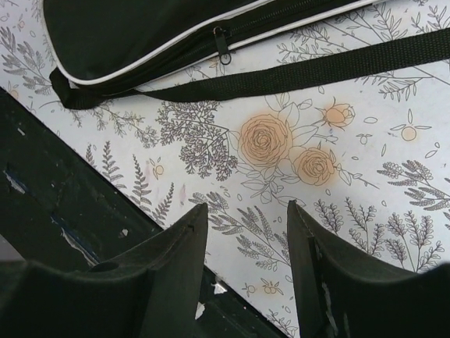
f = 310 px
how far in front of the tool tip is the bag at (120, 35), along the approach
No need to be exact. Answer in a sentence.
The forward offset of the bag at (120, 35) from the gripper's fingertips along the approach axis is 14 cm.
In this wrist-cam shot, is the bag at (120, 35) right of the fingers? Write 1 for yes and 0 for no.
0
